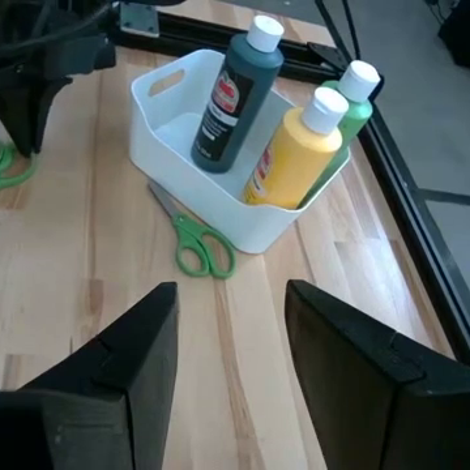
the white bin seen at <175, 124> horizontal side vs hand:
left
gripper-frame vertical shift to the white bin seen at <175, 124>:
up: 0.2 cm
